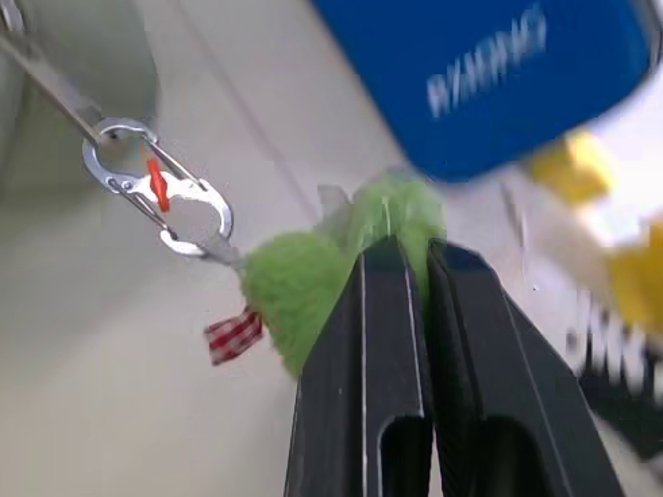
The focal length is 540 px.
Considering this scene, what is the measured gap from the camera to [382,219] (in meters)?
0.100

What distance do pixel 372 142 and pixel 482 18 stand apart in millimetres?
129

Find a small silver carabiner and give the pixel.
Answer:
[160,188]

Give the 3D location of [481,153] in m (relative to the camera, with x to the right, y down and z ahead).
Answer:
(0.103, -0.065, 0.360)

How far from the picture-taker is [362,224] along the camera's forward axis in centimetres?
10.2

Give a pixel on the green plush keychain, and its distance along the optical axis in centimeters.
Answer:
(313, 286), 10.5 centimeters

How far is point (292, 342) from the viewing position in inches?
4.08

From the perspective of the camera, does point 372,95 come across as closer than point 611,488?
No

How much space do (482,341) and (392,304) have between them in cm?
1.3

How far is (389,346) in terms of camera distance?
0.217 feet

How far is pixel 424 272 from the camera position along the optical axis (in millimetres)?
86

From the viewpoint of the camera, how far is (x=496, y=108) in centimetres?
34.1

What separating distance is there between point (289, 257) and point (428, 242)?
31 millimetres

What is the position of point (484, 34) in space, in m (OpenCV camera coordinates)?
(0.096, -0.134, 0.325)

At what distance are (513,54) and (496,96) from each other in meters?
0.028

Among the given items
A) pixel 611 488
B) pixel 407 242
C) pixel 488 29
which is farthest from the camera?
pixel 488 29

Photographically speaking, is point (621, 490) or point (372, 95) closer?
point (621, 490)

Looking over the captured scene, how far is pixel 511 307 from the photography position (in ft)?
0.240

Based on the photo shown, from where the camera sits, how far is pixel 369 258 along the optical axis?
0.273ft
